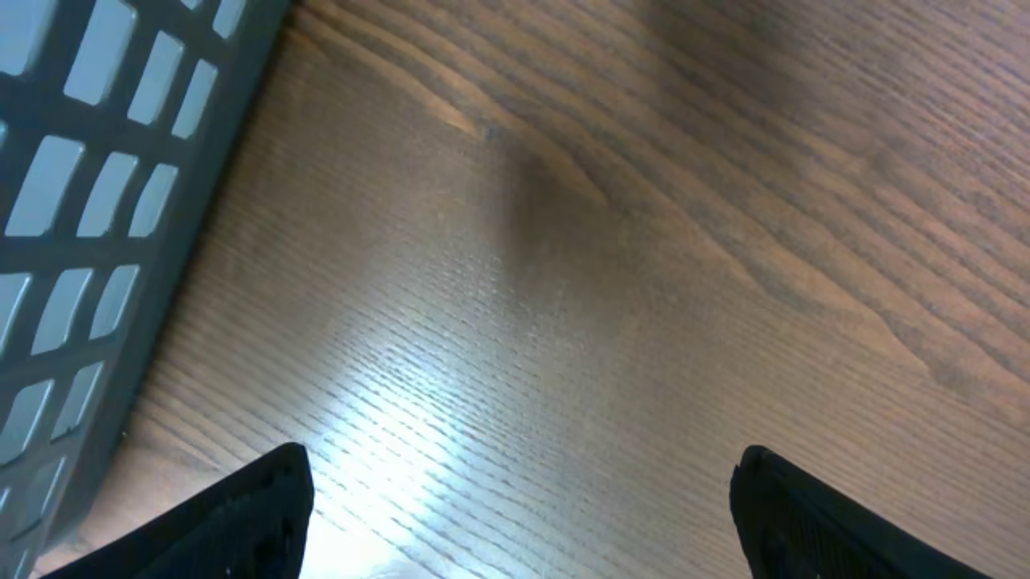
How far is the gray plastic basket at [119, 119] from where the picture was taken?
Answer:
About 0.141 m
